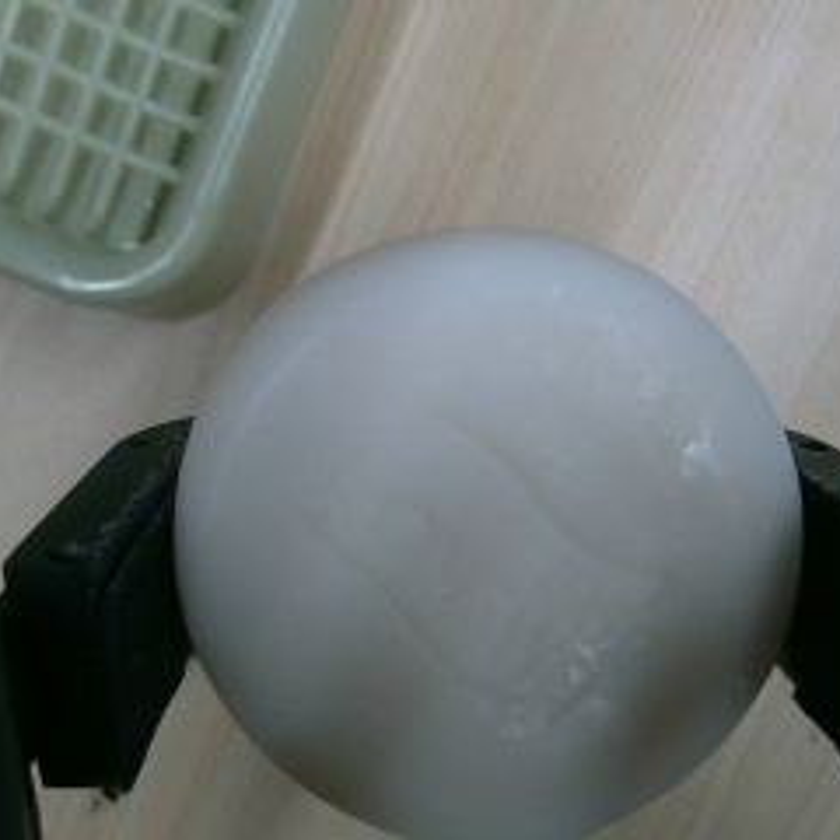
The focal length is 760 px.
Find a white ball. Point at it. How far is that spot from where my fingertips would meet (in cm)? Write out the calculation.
Where the fingertips would meet: at (464, 470), depth ~ 11.4 cm
White ball: at (488, 498), depth ~ 7.1 cm
Ahead = object depth - fingertip depth = 7.1 - 11.4 = -4.3 cm
Right of the fingertips ~ -0.1 cm
Down from the fingertips ~ 0.0 cm
Distance = sqrt(ahead**2 + right**2 + down**2) = sqrt((-4.3)**2 + (-0.1)**2 + 0.0**2) = 4.3 cm
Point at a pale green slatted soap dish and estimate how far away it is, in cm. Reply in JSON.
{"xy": [57, 131], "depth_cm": 13.8}
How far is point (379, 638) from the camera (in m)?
0.073
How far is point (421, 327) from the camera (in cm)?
7.0
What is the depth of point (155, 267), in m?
0.127
